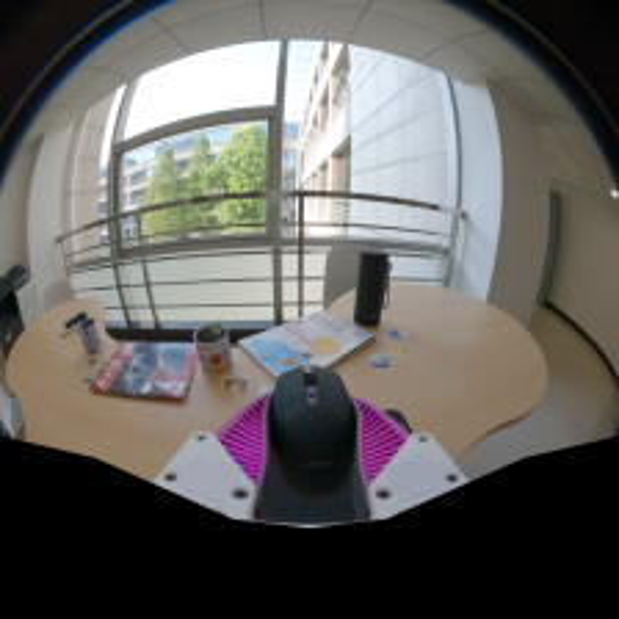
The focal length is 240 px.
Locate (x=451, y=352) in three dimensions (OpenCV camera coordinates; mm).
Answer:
(377, 116, 557)

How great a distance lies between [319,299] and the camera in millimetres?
1910

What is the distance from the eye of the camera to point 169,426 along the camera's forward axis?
13.29 inches

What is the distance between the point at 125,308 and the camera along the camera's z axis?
182.1cm

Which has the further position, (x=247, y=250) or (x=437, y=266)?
(x=437, y=266)

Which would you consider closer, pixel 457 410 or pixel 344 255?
pixel 457 410

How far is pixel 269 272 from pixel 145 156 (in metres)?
1.555

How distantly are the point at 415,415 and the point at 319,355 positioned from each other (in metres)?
0.253

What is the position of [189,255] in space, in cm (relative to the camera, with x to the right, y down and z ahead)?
(-93.7, -41.3, 168.5)

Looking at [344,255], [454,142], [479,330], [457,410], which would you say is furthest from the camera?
[454,142]

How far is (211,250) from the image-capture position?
1731 millimetres

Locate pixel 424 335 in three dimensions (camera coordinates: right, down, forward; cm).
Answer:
(32.5, 7.7, 63.3)

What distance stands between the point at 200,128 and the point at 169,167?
0.391 metres

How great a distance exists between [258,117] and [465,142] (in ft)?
5.733

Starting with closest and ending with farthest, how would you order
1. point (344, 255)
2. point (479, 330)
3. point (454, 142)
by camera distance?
point (479, 330) < point (344, 255) < point (454, 142)

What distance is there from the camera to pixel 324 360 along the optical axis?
0.522 meters

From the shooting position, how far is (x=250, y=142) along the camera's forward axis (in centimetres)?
142.6

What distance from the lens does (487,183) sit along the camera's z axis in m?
1.275

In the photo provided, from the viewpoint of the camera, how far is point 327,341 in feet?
1.950

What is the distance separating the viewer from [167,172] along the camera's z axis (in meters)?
1.430

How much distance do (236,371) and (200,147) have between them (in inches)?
69.61

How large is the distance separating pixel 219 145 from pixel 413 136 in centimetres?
206.5

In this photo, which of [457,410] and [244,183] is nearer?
[457,410]
